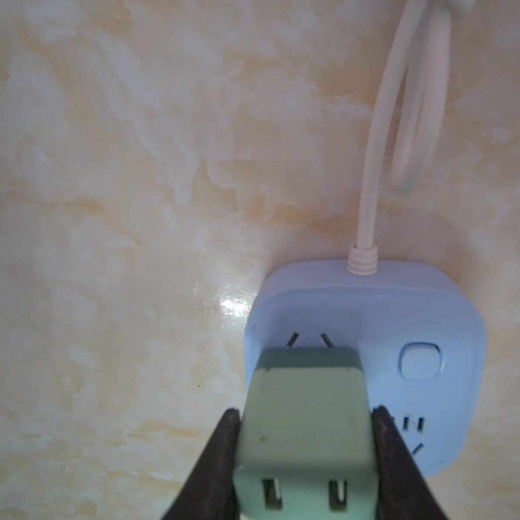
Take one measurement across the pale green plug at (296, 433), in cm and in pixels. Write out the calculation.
Physical size ~ 3.7 cm
Edge pixels: (238, 433), (372, 433)
Size in pixels = 372 - 238 = 134 px
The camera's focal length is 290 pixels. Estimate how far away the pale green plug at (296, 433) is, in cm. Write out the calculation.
Distance from the camera = focal length * physical size / size in pixels = 290 * 3.7 / 134 = 8.0 cm
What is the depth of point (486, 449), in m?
0.173
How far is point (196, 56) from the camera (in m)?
0.106
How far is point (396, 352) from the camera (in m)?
0.112
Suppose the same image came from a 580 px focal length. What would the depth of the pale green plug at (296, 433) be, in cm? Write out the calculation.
Distance from the camera = focal length * physical size / size in pixels = 580 * 3.7 / 134 = 16.0 cm
